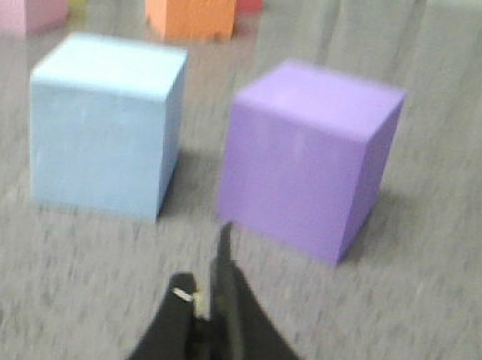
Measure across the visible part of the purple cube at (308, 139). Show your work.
True size ≈ 8.5 cm
Edges: (281, 240), (327, 70)
Size in pixels = √((327 - 281)² + (240 - 70)²) = 176 px
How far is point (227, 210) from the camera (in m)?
0.28
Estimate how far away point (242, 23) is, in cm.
57.4
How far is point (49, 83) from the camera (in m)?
0.26
